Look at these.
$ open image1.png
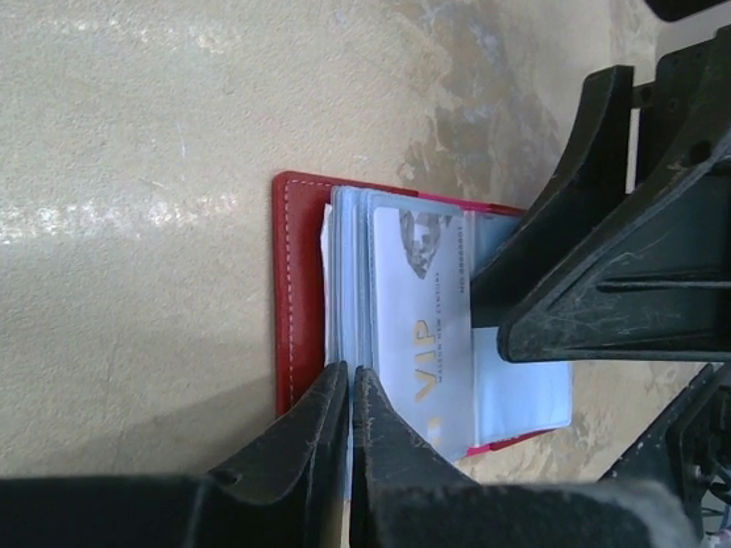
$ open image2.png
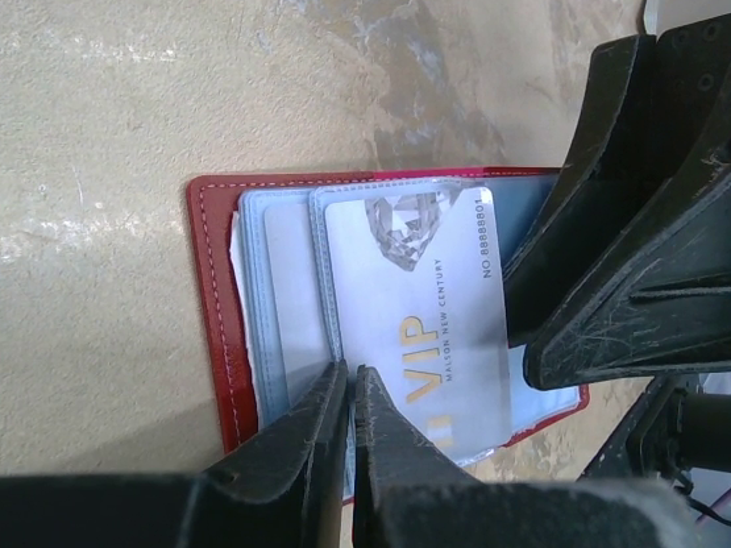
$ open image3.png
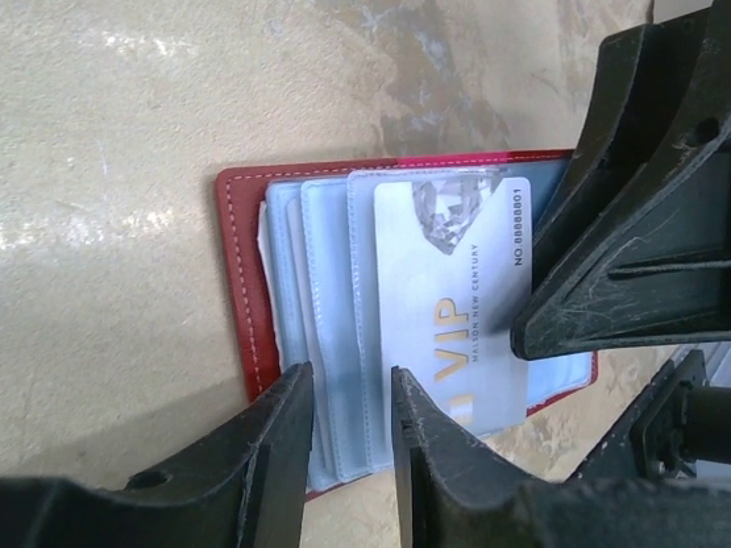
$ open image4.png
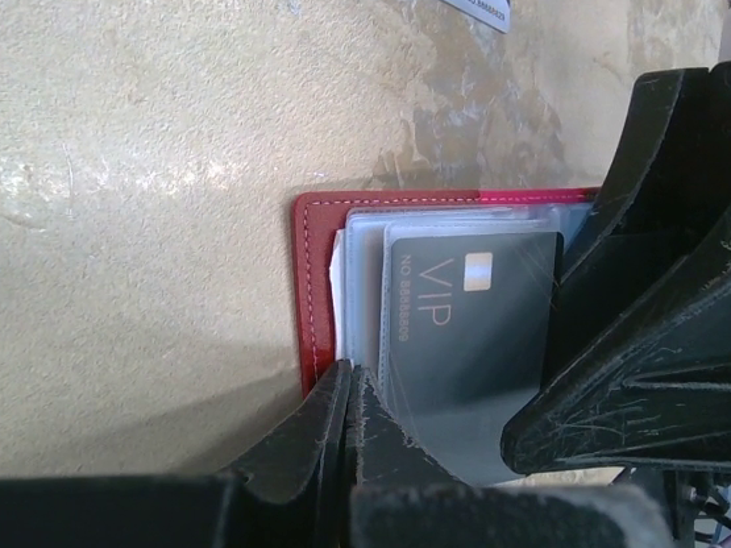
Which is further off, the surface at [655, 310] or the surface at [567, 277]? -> the surface at [567, 277]
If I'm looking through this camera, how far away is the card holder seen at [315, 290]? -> 142 mm
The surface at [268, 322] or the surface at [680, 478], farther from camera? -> the surface at [680, 478]
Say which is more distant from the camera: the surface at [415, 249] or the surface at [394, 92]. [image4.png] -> the surface at [394, 92]
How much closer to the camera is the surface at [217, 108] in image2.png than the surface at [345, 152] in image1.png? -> 26 mm
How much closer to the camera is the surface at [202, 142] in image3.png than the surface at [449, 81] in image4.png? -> 38 mm
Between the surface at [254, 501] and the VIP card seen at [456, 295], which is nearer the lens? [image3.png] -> the surface at [254, 501]
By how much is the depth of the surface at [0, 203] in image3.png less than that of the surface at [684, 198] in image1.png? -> 41 mm
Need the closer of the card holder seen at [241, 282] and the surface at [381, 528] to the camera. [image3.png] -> the card holder seen at [241, 282]
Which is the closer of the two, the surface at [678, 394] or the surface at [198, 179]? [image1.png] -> the surface at [198, 179]
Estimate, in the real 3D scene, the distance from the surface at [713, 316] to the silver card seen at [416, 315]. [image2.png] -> 89 mm
